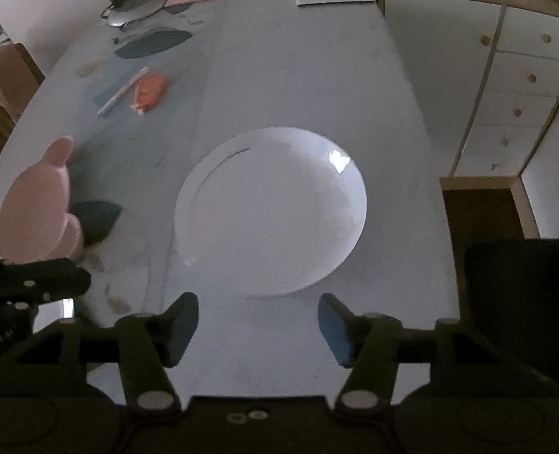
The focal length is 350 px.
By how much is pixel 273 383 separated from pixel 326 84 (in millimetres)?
399

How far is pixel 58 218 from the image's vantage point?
432 millimetres

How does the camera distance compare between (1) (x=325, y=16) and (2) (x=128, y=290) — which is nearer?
(2) (x=128, y=290)

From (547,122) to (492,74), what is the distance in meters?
0.328

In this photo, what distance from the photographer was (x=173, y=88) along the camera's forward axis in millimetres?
524

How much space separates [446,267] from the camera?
12.80 inches

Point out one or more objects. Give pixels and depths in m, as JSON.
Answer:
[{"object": "drawer cabinet", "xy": [513, 85], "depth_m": 0.723}, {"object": "dark chair", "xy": [546, 312], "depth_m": 0.547}]

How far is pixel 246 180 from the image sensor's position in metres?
0.403

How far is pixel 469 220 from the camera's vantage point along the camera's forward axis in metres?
1.128

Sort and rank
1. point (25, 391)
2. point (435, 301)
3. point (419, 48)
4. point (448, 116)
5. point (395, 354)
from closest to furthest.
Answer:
1. point (25, 391)
2. point (395, 354)
3. point (435, 301)
4. point (419, 48)
5. point (448, 116)

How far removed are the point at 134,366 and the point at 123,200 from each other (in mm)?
409

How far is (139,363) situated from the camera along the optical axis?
0.067 meters

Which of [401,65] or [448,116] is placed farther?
[448,116]

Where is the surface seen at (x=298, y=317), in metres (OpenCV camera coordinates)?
(0.019, 0.087, 0.328)

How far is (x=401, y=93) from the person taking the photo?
0.443m

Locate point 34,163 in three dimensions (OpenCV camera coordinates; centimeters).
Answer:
(-44.4, -11.5, 50.8)

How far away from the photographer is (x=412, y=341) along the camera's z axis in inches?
3.25

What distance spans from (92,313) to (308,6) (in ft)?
2.161
